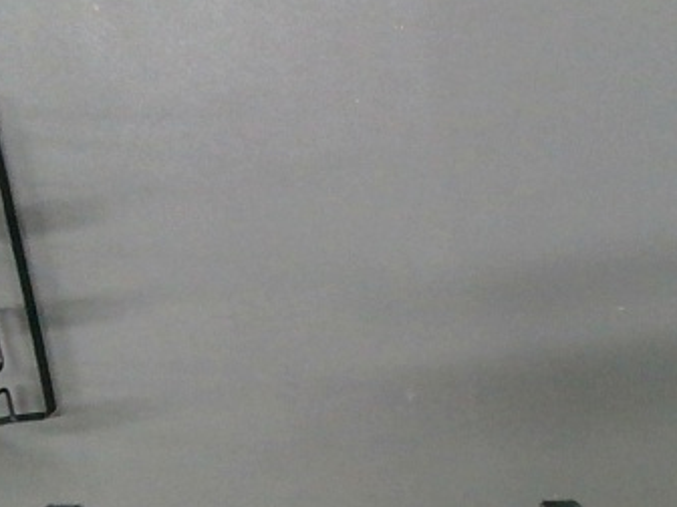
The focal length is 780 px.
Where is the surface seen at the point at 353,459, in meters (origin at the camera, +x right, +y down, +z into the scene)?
(0.011, 0.148, 0.557)

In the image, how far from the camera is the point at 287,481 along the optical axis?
1.846ft

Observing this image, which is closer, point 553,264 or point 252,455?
point 553,264

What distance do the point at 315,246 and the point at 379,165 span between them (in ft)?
0.228

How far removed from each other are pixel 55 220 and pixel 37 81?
9.2 cm

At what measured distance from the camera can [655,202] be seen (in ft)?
1.683

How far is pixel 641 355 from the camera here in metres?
0.533

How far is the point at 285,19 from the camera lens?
1.645 ft

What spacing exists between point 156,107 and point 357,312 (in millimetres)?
191

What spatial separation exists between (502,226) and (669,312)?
0.431 ft

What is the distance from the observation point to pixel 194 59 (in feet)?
1.671

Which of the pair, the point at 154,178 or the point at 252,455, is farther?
the point at 252,455

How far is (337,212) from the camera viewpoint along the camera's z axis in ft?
1.718

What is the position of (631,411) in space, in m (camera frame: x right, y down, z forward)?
(0.207, 0.111, 0.541)

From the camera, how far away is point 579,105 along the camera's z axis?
50.3 cm

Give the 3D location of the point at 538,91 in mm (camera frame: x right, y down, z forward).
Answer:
(130, -105, 502)

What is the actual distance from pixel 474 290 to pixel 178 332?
0.677 ft

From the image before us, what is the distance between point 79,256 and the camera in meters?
0.538

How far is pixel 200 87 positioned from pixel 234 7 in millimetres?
56

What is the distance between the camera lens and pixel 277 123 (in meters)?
0.514

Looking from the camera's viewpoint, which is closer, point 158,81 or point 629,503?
point 158,81
